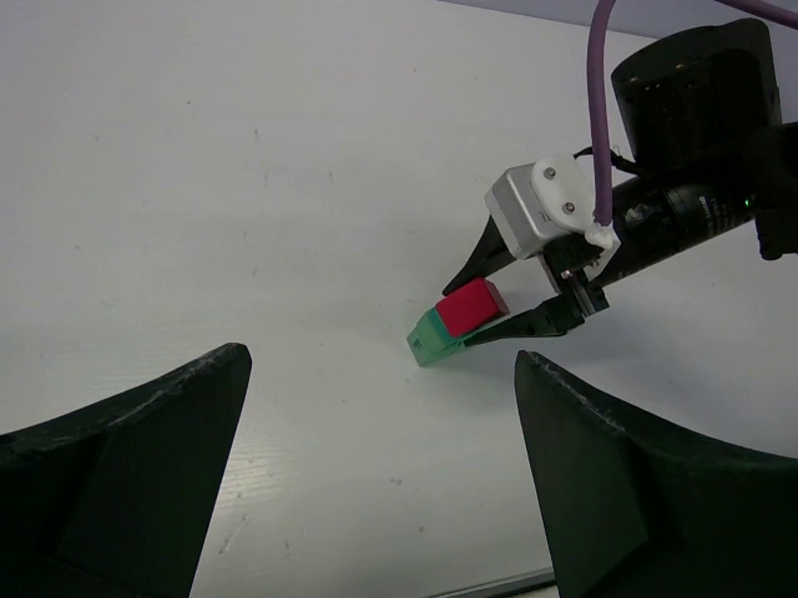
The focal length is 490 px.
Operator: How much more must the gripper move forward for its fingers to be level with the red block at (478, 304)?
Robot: 147 millimetres
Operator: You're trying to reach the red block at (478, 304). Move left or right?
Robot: Right
